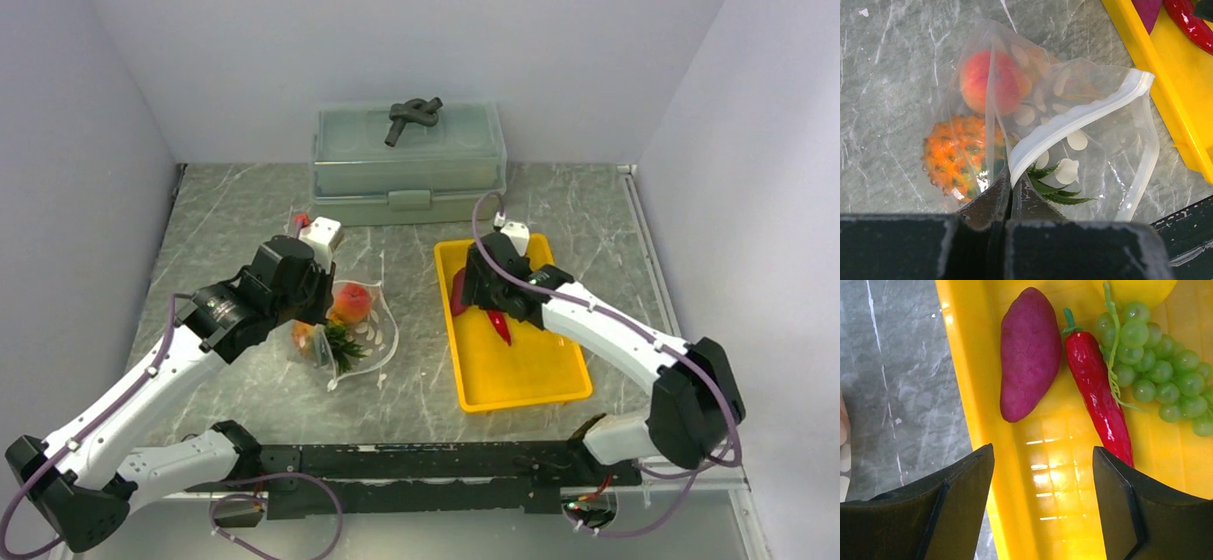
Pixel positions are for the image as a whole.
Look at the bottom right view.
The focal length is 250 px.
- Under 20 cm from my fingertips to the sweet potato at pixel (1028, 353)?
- yes
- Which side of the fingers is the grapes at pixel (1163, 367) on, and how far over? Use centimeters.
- 9.1 cm right
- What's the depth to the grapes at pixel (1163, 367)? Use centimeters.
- 19.4 cm
